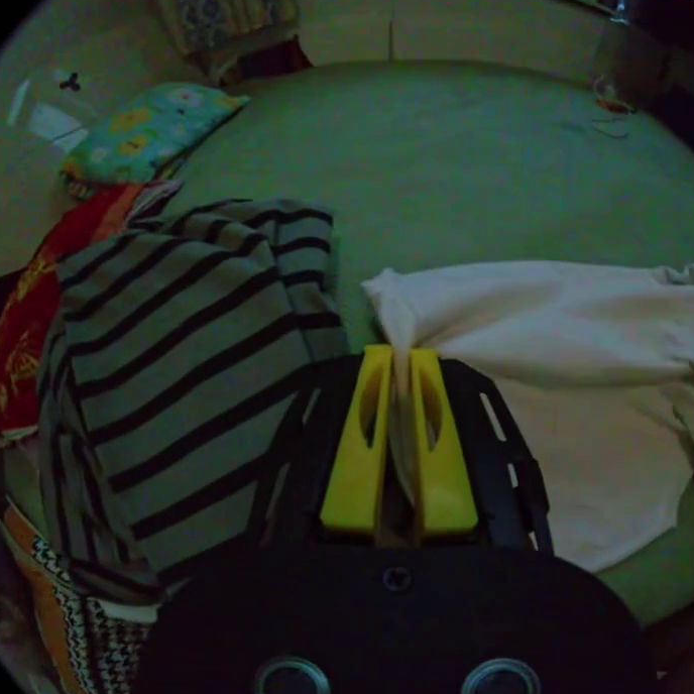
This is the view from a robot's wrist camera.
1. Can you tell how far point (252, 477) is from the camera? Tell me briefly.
Close to 25.1 cm.
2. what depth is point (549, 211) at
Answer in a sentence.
The depth is 42.6 cm.
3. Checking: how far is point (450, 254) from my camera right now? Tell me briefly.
About 42.5 cm.
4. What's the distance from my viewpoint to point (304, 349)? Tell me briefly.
29.5 cm.
